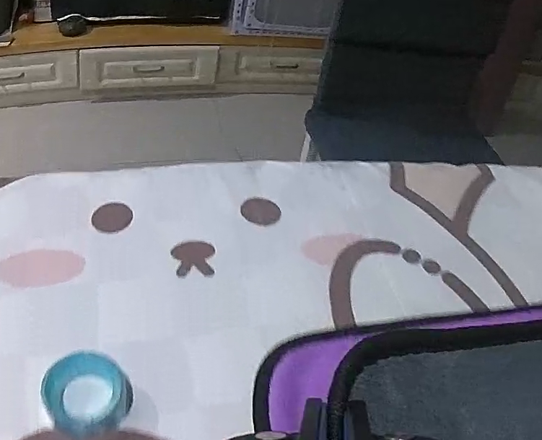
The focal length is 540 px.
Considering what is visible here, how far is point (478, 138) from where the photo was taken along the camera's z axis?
1114 millimetres

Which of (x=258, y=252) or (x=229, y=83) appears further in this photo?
(x=229, y=83)

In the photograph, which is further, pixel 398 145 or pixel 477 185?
pixel 398 145

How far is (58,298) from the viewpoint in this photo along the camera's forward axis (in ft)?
0.846

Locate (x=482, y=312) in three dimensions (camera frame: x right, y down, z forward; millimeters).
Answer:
(118, 51, 283)

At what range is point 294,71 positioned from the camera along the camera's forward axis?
1.929 m

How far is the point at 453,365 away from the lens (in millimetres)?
179

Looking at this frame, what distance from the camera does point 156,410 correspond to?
0.723 feet

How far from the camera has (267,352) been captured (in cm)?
25.0

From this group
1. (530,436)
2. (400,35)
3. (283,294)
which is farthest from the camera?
(400,35)

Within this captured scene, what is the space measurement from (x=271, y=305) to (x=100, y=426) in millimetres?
107

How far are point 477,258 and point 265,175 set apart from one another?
0.481 feet

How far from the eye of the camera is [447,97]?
1122mm

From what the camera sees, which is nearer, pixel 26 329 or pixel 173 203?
pixel 26 329

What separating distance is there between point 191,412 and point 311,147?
2.934 feet

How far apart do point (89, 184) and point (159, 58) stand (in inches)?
61.12

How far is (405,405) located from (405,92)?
3.280ft

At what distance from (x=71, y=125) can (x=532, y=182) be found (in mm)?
1582

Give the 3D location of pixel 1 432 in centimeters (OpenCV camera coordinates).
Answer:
(-11.9, 8.6, 19.9)

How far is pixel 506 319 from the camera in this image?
0.279m

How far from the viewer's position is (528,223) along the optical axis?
1.189 ft

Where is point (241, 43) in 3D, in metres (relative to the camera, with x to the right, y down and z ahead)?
(-0.112, -0.612, 1.802)

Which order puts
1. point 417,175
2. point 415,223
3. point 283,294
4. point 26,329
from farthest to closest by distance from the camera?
point 417,175, point 415,223, point 283,294, point 26,329
